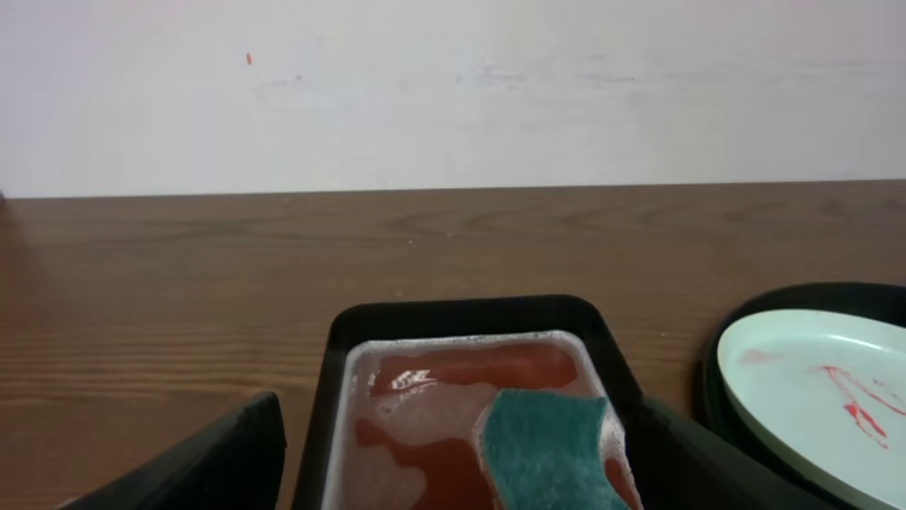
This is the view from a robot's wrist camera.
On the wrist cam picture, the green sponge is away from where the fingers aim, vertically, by 12.3 centimeters down.
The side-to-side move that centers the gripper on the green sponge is 4.8 centimeters right.
